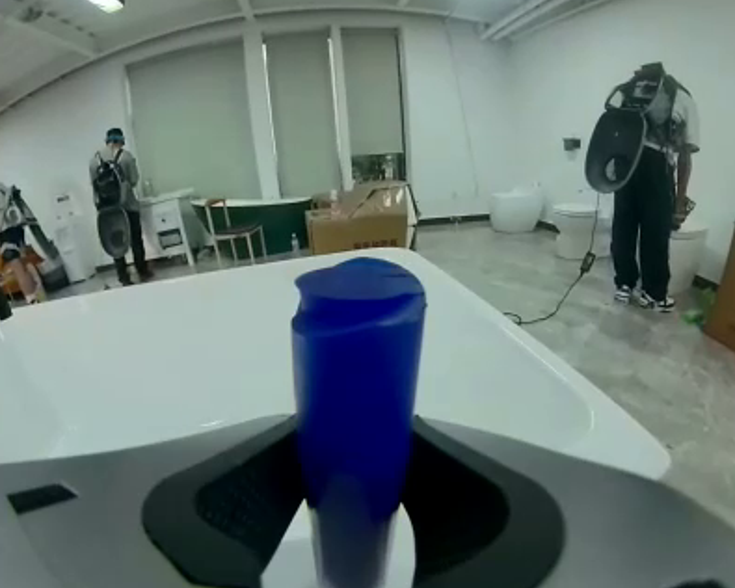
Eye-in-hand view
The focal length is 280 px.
Q1. How far from the camera would you say pixel [257, 334] is?
A1. About 0.54 m

Q2. Depth reading at pixel [402, 149]?
A2. About 3.40 m

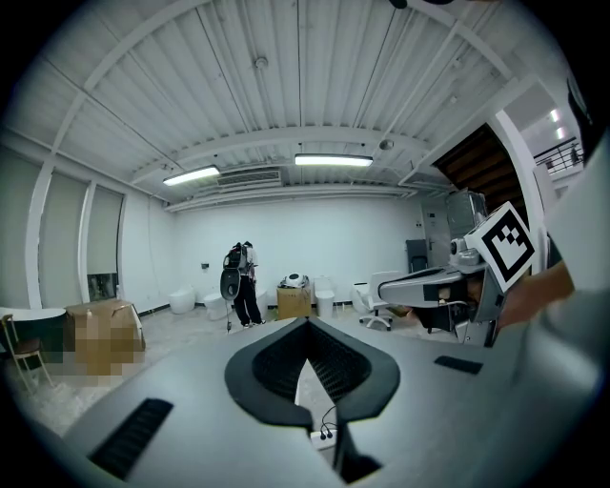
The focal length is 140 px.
Q3. How far from the camera would you say pixel [434, 249] is?
A3. About 3.23 m

Q4. Depth reading at pixel [223, 304]?
A4. About 2.56 m

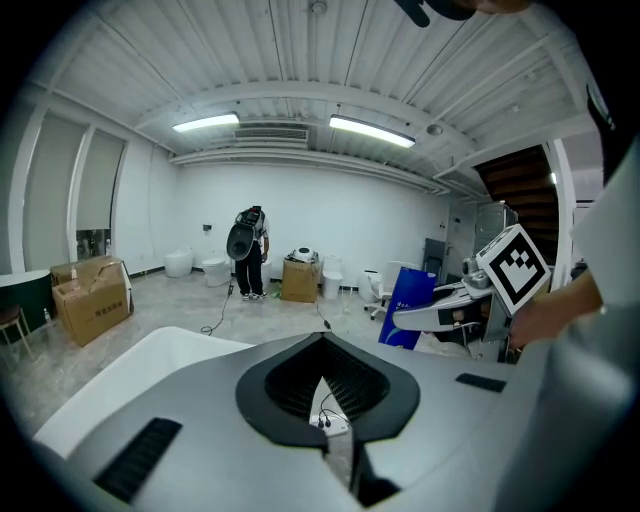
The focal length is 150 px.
Q5. How far from the camera would you say pixel [365, 156] is?
A5. About 2.79 m

Q6. Depth reading at pixel [391, 189]?
A6. About 3.02 m

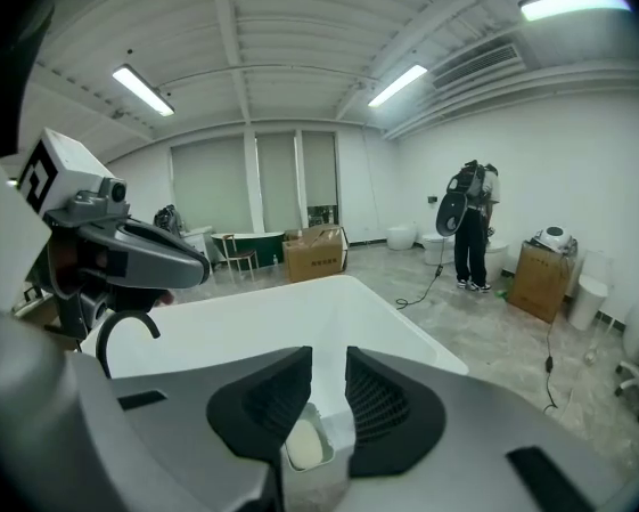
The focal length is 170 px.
Q7. How far from the camera would you say pixel [243, 249] is?
A7. About 2.87 m

Q8. Depth reading at pixel [409, 206]?
A8. About 3.62 m

